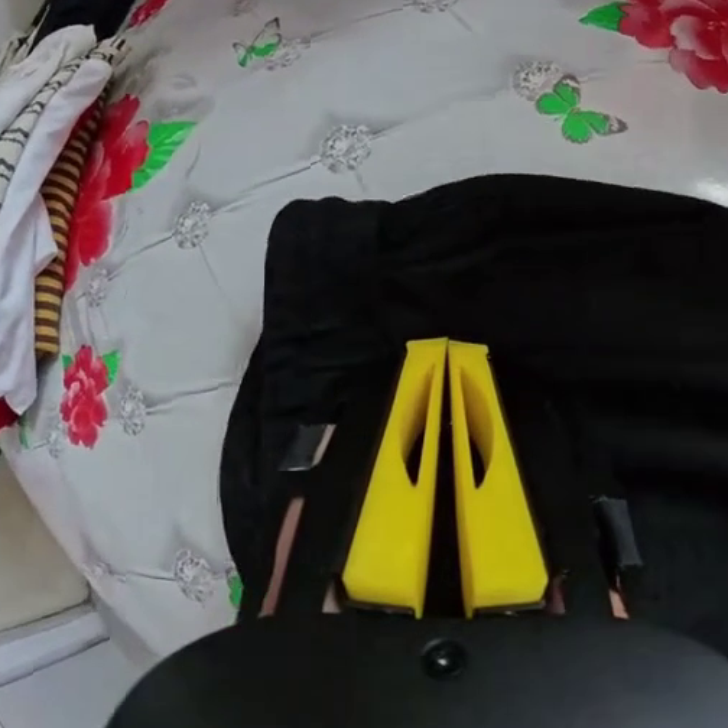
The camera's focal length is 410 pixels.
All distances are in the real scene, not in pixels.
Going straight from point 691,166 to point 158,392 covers 302 millimeters.
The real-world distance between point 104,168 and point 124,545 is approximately 280 millimeters.
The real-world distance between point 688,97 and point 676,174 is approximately 50 millimeters.
